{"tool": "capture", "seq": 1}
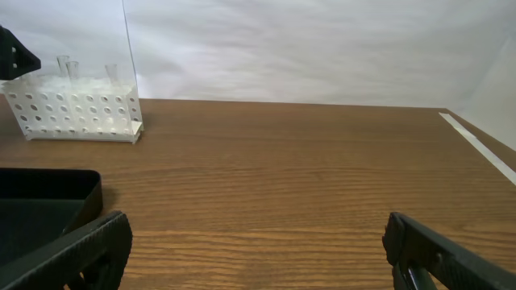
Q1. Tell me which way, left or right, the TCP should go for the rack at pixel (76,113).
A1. Left.

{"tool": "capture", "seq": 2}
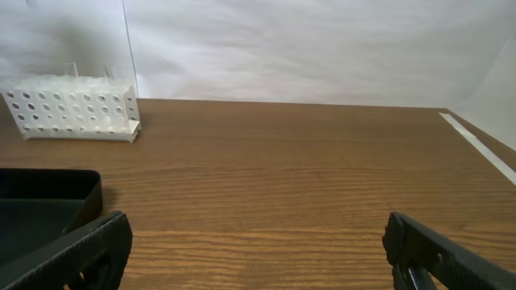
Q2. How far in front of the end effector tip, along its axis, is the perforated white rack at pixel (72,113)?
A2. 0.321 metres.

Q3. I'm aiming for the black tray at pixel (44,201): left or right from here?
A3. Left.

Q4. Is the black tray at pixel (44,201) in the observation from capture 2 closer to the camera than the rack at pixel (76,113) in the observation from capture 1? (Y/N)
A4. Y.

